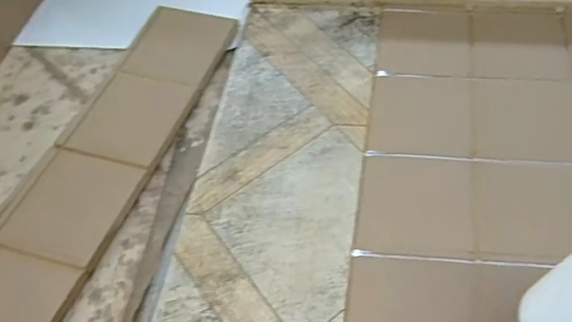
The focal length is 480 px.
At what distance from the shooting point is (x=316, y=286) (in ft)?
1.38

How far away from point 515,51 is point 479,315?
31.4 cm

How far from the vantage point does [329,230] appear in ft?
1.47

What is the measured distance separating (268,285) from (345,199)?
10.6cm

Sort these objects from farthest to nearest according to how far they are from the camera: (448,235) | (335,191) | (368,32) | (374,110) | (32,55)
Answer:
(32,55), (368,32), (374,110), (335,191), (448,235)

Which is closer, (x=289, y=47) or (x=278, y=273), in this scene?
(x=278, y=273)

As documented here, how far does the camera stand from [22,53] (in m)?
0.68

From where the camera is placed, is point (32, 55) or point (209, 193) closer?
point (209, 193)

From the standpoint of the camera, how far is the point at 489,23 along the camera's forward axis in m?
0.55

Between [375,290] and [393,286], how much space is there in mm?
16

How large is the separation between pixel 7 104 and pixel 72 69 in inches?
3.14

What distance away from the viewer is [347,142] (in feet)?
1.63

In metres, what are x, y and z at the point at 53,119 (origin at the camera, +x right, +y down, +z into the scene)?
(-0.255, -0.046, 0.608)

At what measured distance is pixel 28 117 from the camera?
24.22 inches

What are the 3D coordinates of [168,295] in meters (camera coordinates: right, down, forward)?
(-0.098, 0.118, 0.446)

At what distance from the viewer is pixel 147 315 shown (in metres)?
0.44

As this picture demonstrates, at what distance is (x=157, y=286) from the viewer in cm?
45.4

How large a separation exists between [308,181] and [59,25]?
0.48m

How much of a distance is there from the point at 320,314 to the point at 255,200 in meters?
0.13

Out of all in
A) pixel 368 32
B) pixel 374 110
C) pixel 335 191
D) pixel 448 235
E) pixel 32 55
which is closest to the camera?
pixel 448 235

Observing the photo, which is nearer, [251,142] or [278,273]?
[278,273]

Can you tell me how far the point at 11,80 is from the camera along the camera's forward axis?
651 millimetres

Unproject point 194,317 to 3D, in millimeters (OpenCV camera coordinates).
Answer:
(-74, 133, 430)
